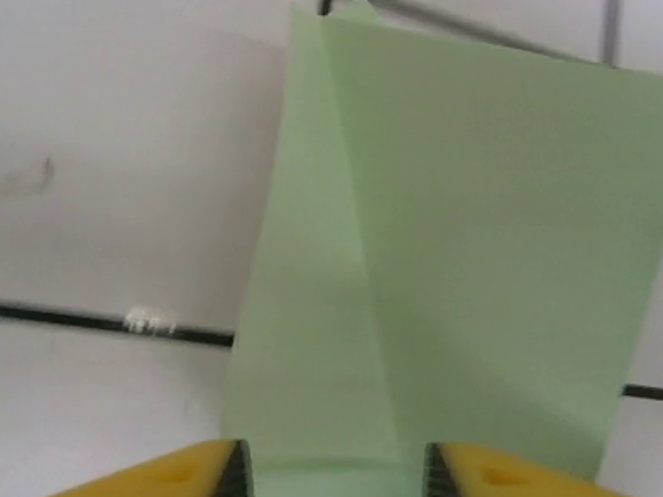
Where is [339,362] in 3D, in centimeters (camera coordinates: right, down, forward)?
(0.2, 3.0, 17.7)

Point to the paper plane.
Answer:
(484,244)

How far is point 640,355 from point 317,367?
113 mm

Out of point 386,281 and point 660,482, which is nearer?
point 386,281

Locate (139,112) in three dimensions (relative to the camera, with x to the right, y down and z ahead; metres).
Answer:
(-0.047, -0.033, 0.163)

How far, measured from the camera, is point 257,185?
0.173m

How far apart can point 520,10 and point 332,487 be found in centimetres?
15.2

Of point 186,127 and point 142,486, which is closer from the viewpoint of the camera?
point 142,486

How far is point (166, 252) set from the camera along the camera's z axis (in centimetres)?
16.3

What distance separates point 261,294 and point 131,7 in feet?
0.258

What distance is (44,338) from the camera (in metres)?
0.152

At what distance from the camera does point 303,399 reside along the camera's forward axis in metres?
0.172

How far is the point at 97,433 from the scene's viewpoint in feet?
0.510

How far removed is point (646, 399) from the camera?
0.217 meters

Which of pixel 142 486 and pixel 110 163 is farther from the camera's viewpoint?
pixel 110 163

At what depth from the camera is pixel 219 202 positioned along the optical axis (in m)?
0.169

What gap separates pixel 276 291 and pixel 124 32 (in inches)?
2.93

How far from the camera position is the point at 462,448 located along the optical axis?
0.284 feet
